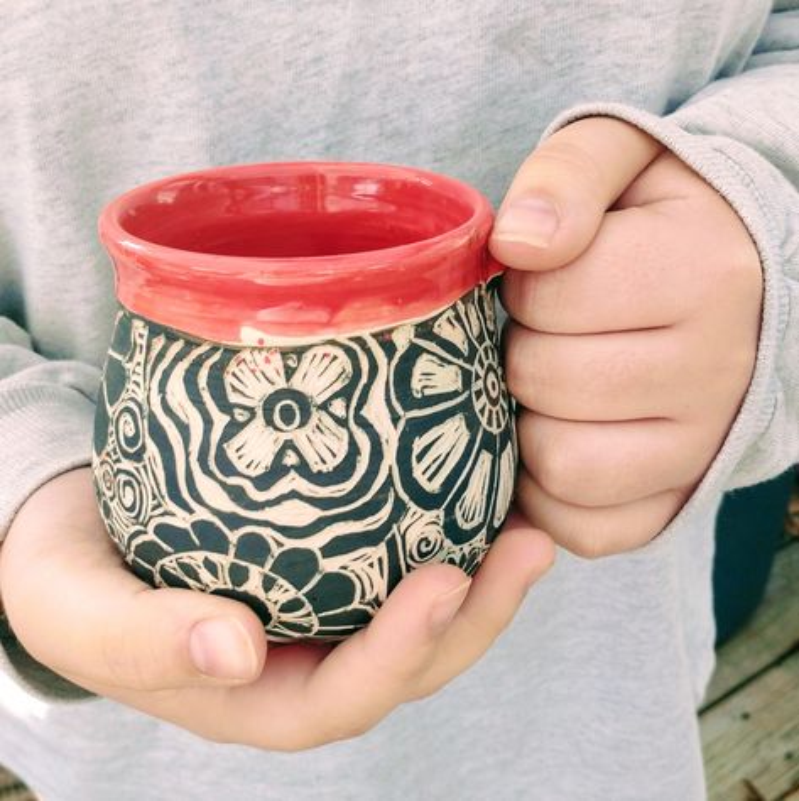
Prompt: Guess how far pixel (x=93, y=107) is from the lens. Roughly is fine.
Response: About 37 centimeters.

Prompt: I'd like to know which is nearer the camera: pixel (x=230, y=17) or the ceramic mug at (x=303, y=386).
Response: It's the ceramic mug at (x=303, y=386).

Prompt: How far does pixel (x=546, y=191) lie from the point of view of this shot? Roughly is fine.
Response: Maybe 29 centimeters.

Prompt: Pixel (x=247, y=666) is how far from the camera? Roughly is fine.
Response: Around 29 centimeters.

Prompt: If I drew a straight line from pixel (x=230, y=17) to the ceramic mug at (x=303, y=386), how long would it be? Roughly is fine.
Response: It comes to 13 centimeters.

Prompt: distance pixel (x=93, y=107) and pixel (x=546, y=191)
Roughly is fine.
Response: The distance is about 14 centimeters.

